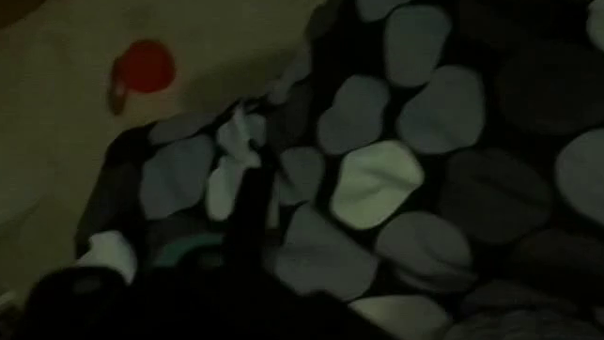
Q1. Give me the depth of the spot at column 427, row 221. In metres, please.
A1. 0.551 m.

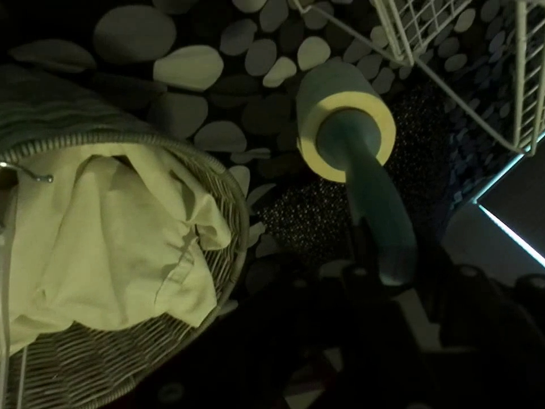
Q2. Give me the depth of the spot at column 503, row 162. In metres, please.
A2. 1.335 m.

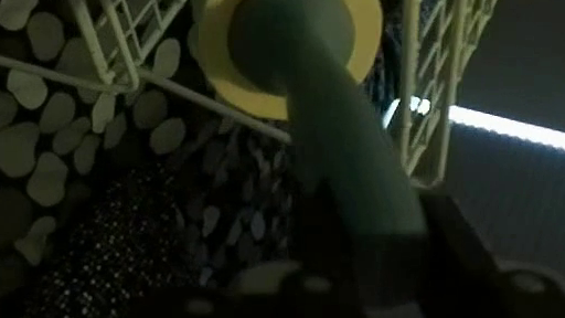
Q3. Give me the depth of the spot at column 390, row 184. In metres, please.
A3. 0.162 m.

